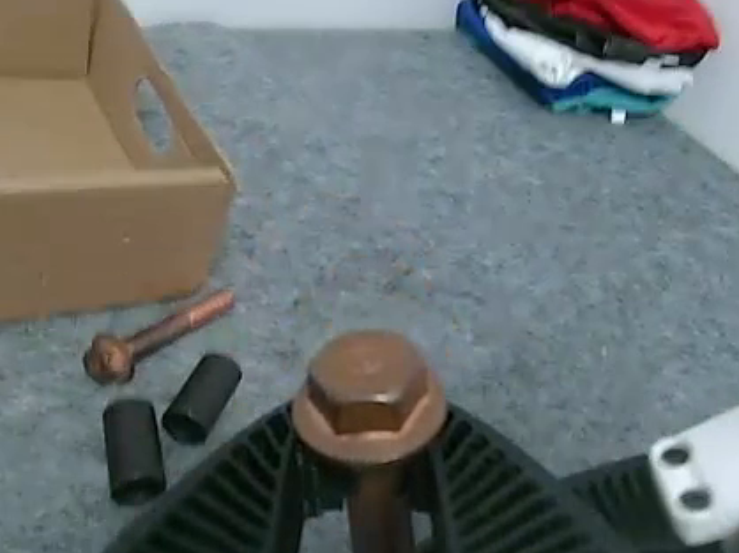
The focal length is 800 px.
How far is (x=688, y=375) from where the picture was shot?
397 mm

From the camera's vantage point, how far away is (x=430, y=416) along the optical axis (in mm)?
114

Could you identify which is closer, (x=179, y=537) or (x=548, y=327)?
(x=179, y=537)

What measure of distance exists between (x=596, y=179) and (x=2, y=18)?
0.32 metres

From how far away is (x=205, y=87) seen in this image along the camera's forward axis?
359mm

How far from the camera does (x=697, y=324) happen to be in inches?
16.85

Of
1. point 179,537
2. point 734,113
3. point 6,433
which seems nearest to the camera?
point 179,537

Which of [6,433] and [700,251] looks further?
[700,251]

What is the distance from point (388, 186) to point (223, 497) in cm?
28.8

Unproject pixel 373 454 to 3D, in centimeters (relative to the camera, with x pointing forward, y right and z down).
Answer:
(10.8, 0.1, 2.4)

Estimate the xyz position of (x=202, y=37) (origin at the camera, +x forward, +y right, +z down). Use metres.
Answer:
(0.378, -0.078, -0.112)

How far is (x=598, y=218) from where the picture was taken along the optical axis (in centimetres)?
44.9

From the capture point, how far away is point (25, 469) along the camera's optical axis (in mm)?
228

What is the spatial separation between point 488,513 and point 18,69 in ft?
1.05

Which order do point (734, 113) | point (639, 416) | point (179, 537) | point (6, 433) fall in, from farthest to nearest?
point (734, 113) → point (639, 416) → point (6, 433) → point (179, 537)

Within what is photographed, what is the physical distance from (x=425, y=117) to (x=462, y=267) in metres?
0.10

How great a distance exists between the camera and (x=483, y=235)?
390mm

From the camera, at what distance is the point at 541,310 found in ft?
1.24

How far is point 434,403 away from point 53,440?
0.16 m

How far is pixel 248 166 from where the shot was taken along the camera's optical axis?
1.119 feet

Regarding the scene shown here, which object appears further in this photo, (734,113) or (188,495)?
(734,113)

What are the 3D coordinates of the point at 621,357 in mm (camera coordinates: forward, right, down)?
(384, 122, 39)

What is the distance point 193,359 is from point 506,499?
0.629 ft
